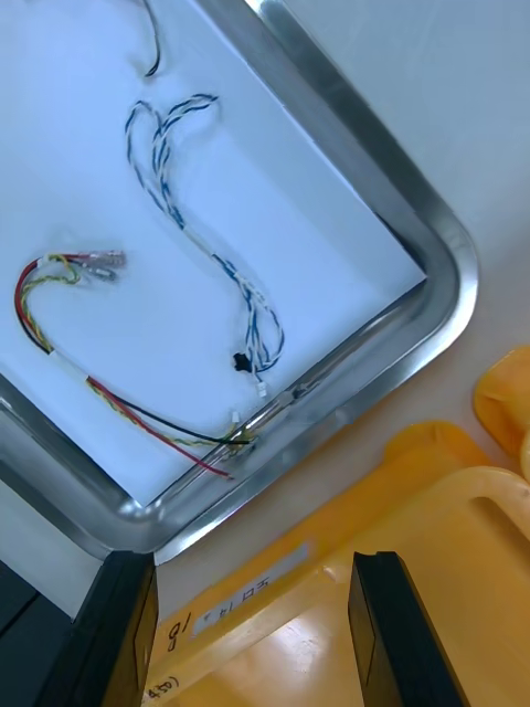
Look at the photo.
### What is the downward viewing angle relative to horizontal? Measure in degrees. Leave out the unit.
74

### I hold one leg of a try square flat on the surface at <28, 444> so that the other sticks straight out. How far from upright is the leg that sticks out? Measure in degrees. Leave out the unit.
65

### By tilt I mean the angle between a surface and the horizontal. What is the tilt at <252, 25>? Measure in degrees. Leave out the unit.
77

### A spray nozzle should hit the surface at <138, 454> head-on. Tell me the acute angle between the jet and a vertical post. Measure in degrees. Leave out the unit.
0

